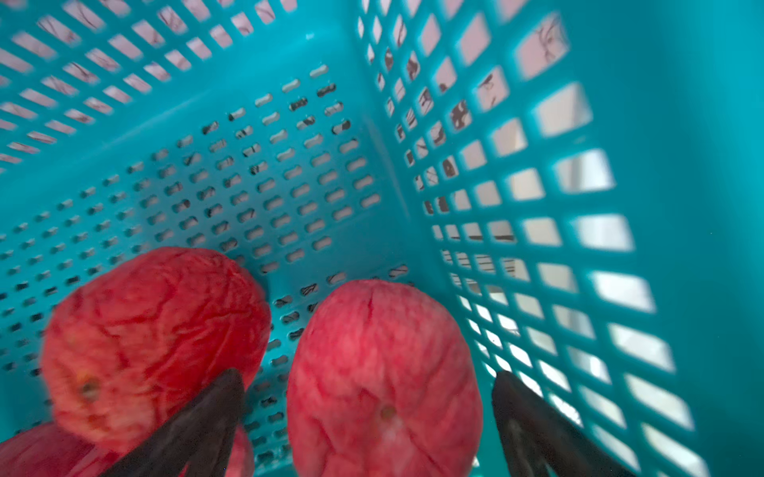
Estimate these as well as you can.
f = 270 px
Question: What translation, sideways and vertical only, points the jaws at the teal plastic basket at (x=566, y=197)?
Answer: Right by 37 mm; up by 71 mm.

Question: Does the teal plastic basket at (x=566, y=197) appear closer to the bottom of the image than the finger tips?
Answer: No.

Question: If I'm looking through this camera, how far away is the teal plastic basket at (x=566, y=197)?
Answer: 51 mm.

